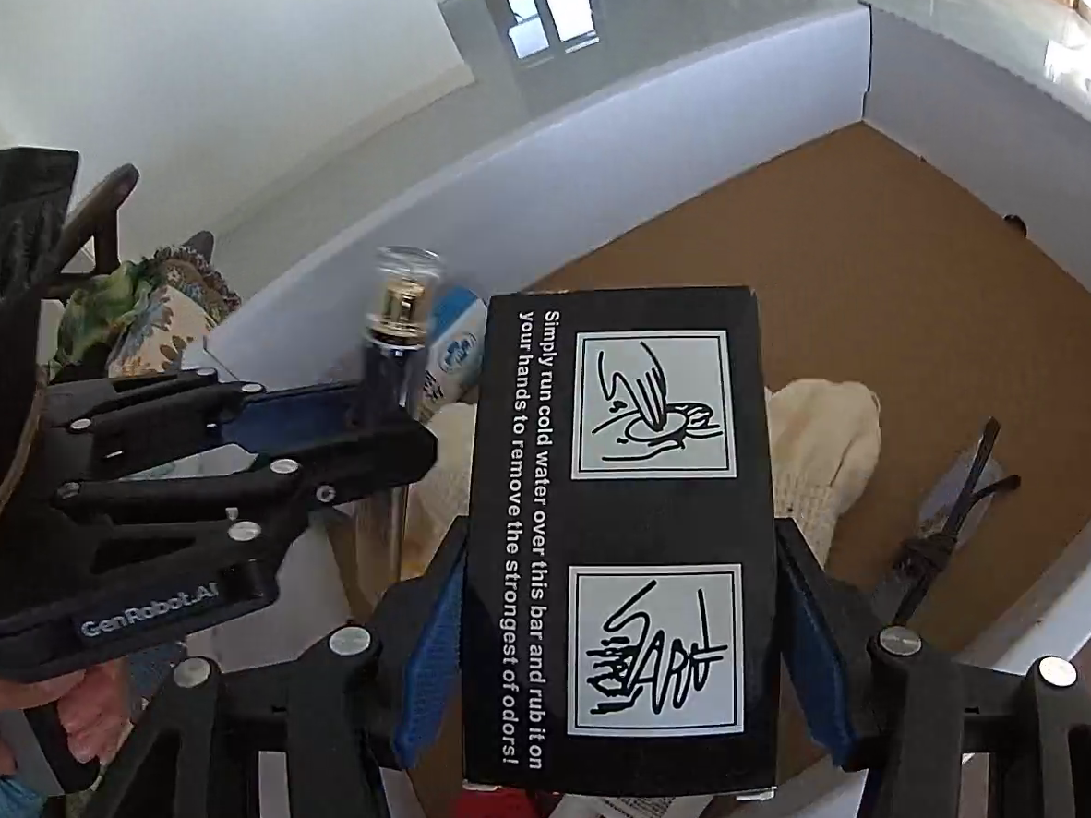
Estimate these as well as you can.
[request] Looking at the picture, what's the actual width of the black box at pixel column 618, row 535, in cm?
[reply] About 6.1 centimetres
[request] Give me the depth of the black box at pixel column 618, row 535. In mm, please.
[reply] About 108 millimetres
